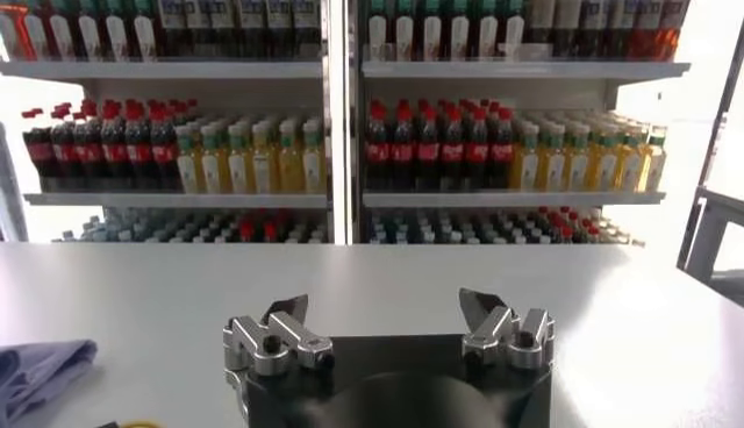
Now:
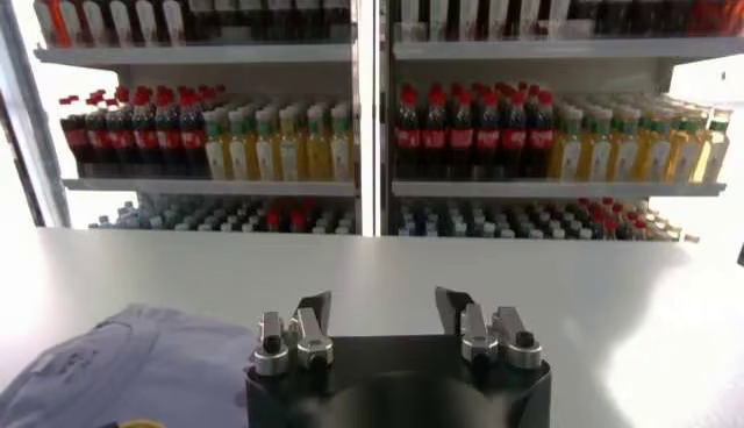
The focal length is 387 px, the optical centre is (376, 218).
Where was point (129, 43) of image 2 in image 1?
[98, 58]
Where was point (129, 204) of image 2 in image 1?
[95, 218]
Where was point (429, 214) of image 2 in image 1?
[399, 224]
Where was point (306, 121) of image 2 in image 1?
[278, 135]
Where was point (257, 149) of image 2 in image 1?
[230, 163]
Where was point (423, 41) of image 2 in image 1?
[390, 60]
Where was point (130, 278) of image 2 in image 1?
[109, 288]
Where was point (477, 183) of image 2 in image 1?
[444, 194]
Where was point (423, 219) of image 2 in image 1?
[394, 229]
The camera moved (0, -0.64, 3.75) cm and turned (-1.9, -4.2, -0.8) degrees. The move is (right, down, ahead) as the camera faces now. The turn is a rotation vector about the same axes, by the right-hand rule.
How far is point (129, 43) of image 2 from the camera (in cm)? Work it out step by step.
In image 1: (98, 58)
Lens distortion: small
Corrected for the turn = (98, 58) rotated by (1.9, 4.2, 0.8) degrees = (138, 47)
Shift in x = 138 - 129 = 9 px, too small to triangulate
Estimated depth ≈ 104.4 cm
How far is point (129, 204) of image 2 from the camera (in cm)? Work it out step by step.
In image 1: (95, 218)
Lens distortion: small
Corrected for the turn = (95, 218) rotated by (1.9, 4.2, 0.8) degrees = (136, 202)
Shift in x = 136 - 129 = 7 px, too small to triangulate
Estimated depth ≈ 137.7 cm
